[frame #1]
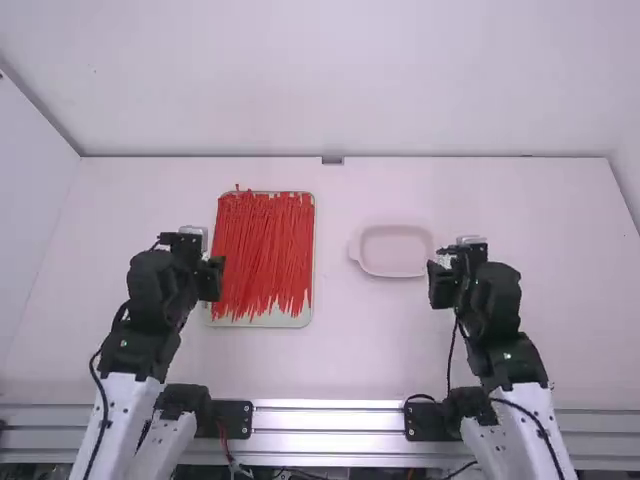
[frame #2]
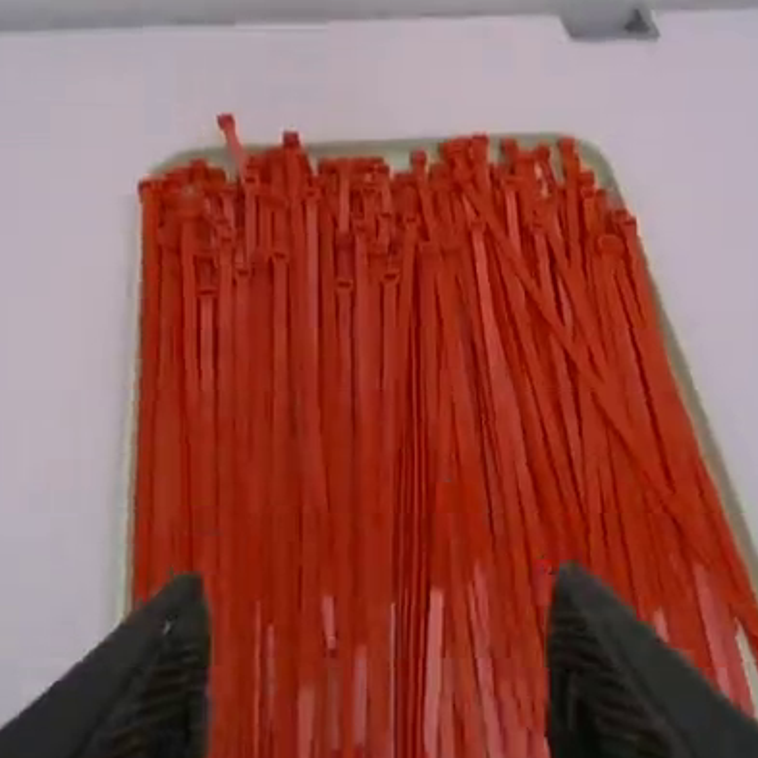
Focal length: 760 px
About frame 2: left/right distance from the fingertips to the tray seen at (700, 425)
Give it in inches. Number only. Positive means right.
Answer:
+6.0
